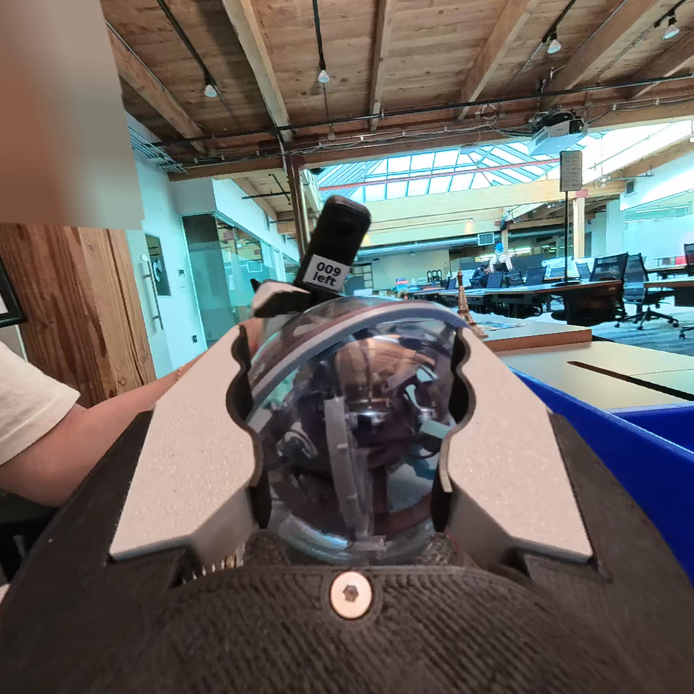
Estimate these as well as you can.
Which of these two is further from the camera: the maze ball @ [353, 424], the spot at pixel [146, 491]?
the maze ball @ [353, 424]
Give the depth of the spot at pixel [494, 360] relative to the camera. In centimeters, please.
about 10.7cm
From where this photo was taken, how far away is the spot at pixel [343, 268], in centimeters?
about 33.5cm
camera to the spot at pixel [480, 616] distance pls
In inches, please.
about 1.8in
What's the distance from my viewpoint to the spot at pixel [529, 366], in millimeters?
about 612mm
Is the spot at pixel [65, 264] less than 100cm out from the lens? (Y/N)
Y
